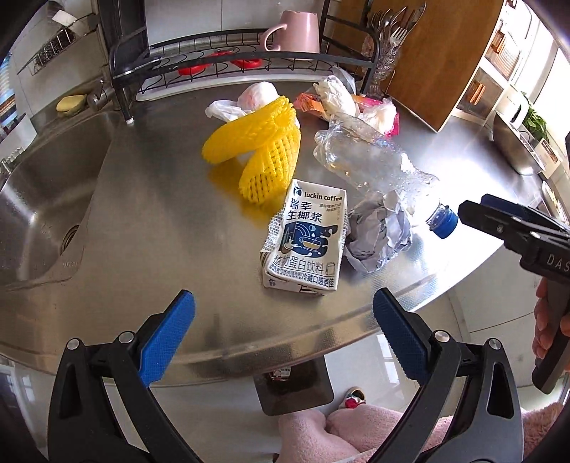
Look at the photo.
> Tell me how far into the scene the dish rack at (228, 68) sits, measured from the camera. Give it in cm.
The camera is 26 centimetres from the dish rack at (228, 68).
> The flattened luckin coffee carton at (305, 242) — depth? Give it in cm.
Roughly 15 centimetres.
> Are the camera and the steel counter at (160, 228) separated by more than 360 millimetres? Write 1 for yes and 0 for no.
0
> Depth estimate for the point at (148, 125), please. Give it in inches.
Roughly 10 inches from the viewpoint.
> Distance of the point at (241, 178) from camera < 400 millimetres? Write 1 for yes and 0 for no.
1
